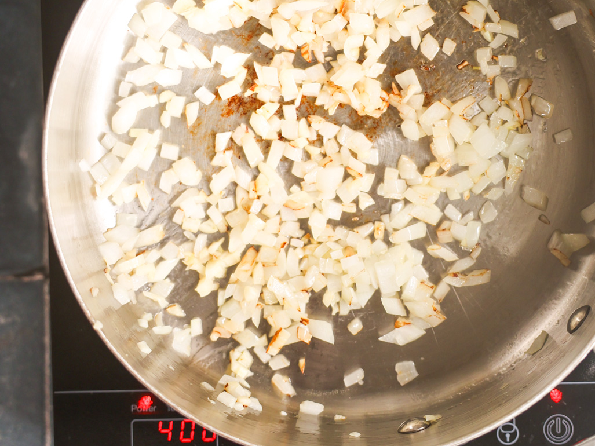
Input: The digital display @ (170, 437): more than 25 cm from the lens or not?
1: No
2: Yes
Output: 2
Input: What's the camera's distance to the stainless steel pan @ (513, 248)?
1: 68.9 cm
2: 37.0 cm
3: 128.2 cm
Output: 2
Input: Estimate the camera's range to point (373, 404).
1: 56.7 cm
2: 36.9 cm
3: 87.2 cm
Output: 2
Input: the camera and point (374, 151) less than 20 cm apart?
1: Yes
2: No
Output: 2
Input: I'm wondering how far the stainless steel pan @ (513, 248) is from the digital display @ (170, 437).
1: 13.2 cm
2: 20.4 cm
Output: 2
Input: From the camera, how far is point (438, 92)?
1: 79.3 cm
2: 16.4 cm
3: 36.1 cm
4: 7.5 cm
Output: 3
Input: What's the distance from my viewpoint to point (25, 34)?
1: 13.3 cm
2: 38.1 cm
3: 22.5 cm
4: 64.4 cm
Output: 2
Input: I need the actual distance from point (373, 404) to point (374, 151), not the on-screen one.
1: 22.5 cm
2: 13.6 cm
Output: 2
